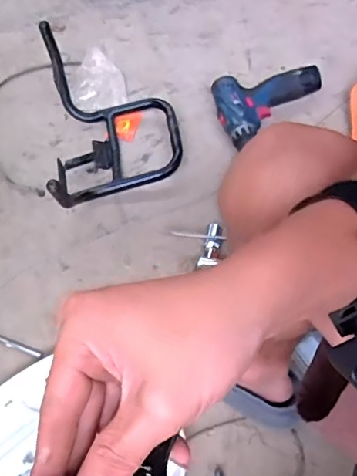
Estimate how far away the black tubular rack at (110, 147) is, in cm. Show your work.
Edges: (47, 21), (48, 192)
Real span: about 28.4 cm
Span in pixels = sqrt((48 - 47)^2 + (192 - 21)^2) = 171 px
Focal length: about 520 px
Distance = focal length * real span / span in pixels = 520 * 28.4 / 171 = 86.4 cm
